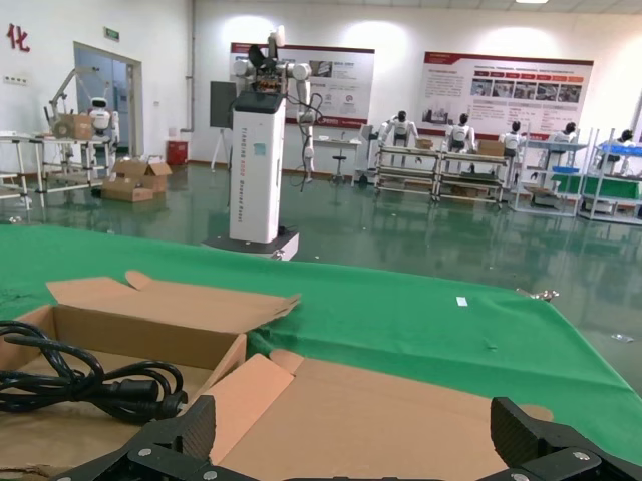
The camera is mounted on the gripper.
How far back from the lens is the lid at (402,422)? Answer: From where the picture was taken, the lid at (402,422) is about 1.2 ft away.
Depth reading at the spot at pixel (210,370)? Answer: The estimated depth of the spot at pixel (210,370) from the camera is 1.5 ft.
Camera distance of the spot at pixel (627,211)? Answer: The depth of the spot at pixel (627,211) is 17.4 ft.
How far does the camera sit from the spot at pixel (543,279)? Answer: By my estimate, the spot at pixel (543,279) is 10.5 ft from the camera.
